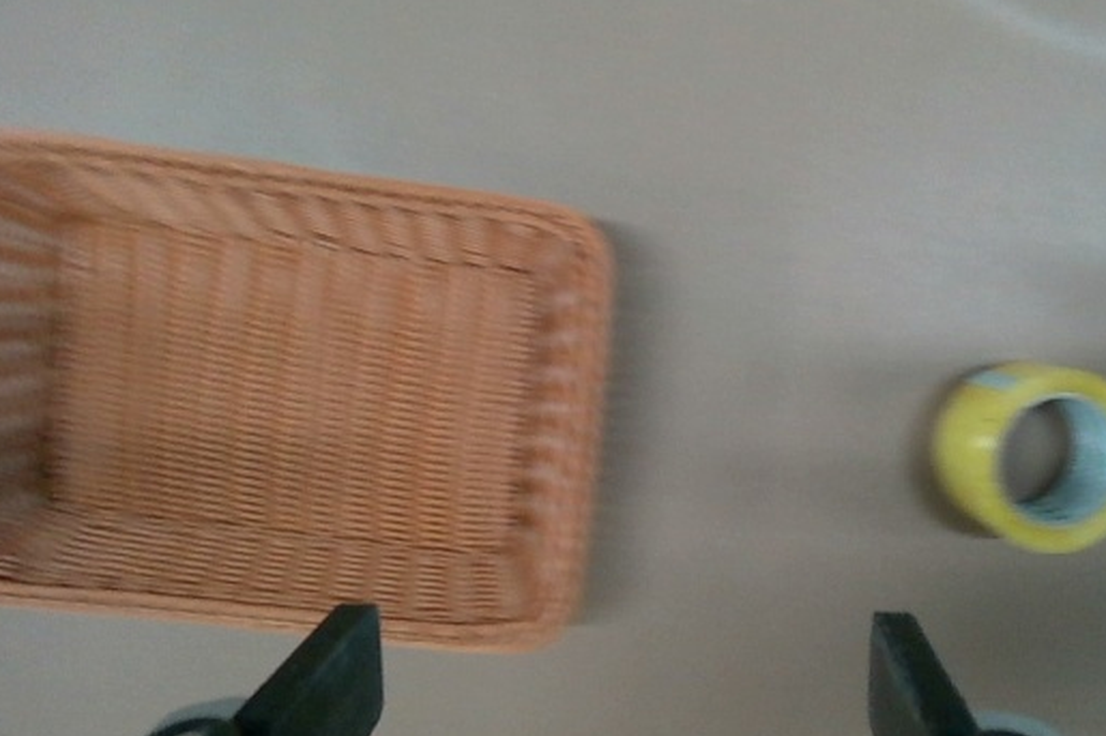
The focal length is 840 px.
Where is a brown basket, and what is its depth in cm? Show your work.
Location: (286, 374)
Edge pixels: (260, 623), (305, 171)
Apparent span = sqrt((305 - 260)^2 + (623 - 171)^2) = 454 px
True span: about 24.5 cm
Depth = focal length * true span / apparent span = 840 * 24.5 / 454 = 45.3 cm
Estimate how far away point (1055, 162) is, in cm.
52.4
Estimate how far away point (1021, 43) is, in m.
0.517
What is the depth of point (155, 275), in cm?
47.9
